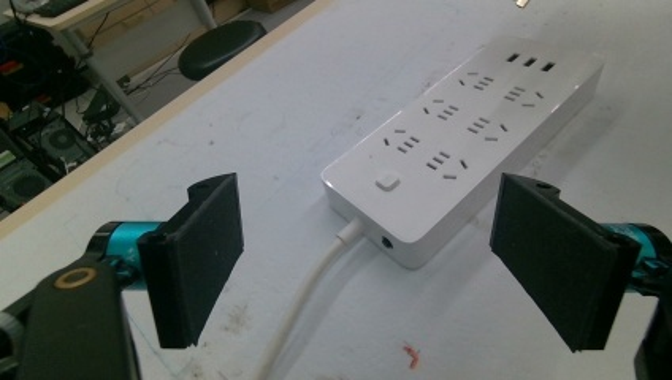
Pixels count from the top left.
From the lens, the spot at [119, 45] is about 1.653 m away.
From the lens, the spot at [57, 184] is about 0.379 m away.
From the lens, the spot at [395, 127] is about 0.253 m away.
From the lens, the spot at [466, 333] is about 0.179 m away.
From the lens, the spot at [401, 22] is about 0.424 m away.
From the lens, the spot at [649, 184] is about 0.209 m away.
